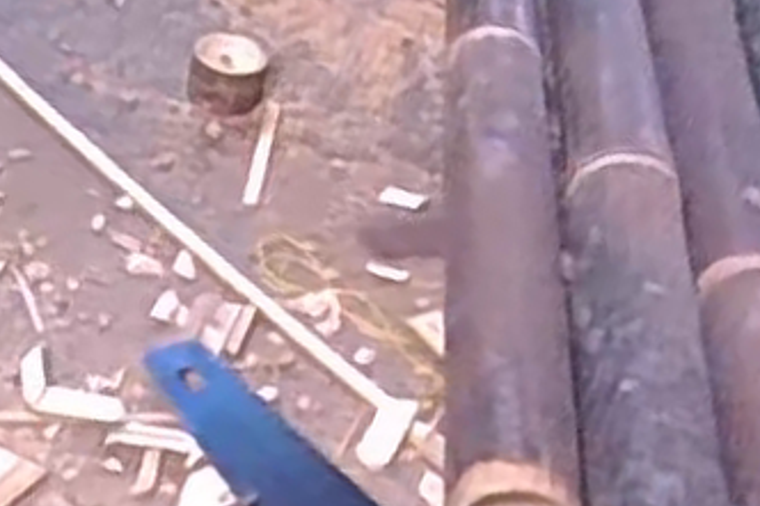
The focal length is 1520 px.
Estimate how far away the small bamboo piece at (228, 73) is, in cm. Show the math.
Edge pixels: (228, 31), (228, 116)
Physical span: about 5.9 cm
Span in pixels = 116 - 31 = 85 px
Depth = focal length * physical span / span in pixels = 1520 * 5.9 / 85 = 105.5 cm
